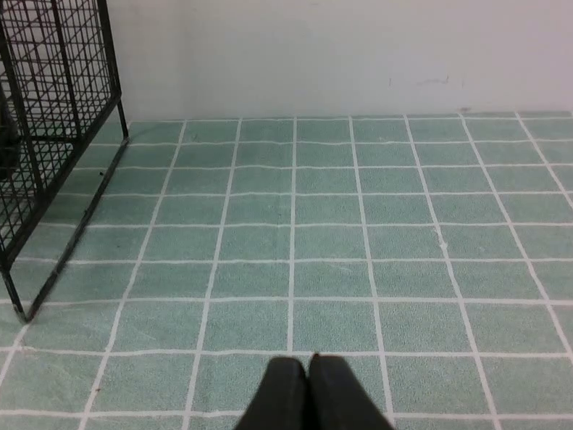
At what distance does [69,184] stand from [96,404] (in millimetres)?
223

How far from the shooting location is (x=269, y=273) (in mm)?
397

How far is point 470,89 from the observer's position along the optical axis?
570 millimetres

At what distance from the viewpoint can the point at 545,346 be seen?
33.9 centimetres

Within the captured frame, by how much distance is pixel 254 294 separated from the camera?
0.380 m

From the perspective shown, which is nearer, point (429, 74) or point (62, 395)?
point (62, 395)

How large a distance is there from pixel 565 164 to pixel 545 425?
0.256 metres

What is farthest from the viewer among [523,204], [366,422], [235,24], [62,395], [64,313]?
[235,24]

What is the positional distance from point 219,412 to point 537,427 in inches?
5.75

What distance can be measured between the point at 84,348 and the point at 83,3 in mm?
264

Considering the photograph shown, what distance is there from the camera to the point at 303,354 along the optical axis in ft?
1.112

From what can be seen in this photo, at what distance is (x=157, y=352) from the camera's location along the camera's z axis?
0.345m

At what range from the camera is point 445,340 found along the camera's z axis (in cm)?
34.5

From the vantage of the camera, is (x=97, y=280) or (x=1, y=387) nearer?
(x=1, y=387)

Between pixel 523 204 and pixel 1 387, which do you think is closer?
pixel 1 387

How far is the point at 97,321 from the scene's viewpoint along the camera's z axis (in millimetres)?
367

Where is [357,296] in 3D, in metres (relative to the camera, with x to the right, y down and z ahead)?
(0.041, 0.047, 0.377)

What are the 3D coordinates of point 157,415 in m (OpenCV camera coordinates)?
(-0.061, 0.095, 0.310)

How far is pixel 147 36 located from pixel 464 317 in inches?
13.74

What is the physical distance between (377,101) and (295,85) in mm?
72

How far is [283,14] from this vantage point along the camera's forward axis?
535 mm

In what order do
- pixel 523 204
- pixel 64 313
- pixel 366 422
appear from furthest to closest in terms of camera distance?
pixel 523 204 > pixel 64 313 > pixel 366 422

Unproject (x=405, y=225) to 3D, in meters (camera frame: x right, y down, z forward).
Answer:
(0.079, 0.007, 0.434)
